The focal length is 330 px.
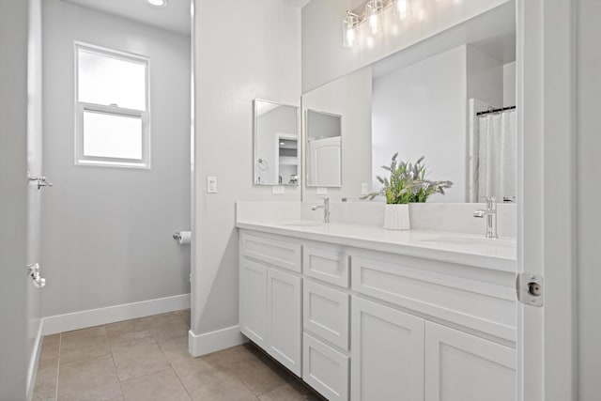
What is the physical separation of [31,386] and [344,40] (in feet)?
9.42

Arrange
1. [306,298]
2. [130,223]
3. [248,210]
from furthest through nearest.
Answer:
[130,223] > [248,210] > [306,298]

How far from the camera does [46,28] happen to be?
8.34 ft

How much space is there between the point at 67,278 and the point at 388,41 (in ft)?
9.73

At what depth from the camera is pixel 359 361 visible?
1.38m

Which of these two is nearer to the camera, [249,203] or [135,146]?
[249,203]

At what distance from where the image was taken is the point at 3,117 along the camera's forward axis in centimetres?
132

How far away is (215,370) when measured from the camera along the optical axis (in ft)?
6.70

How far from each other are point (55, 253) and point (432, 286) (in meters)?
2.79

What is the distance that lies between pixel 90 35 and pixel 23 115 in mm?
1798

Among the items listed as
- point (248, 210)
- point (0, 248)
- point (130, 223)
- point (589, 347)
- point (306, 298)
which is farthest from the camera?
point (130, 223)

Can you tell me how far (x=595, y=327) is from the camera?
1.56ft

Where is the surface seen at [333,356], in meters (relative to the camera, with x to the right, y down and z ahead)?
(0.15, 0.72, 1.52)

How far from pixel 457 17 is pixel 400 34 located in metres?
0.37

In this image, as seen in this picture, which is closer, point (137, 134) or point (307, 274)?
point (307, 274)

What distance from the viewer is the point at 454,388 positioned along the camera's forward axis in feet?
3.46

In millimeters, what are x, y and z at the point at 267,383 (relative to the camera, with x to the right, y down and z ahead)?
(-193, 1058, 1901)

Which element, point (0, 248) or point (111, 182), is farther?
point (111, 182)

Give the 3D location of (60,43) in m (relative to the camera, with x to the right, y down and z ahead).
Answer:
(-1.90, -1.24, 2.60)

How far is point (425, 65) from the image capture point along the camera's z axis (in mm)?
1882

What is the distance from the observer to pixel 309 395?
178 centimetres

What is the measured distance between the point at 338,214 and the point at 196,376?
1.40 meters

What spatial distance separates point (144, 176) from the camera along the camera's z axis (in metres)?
2.99
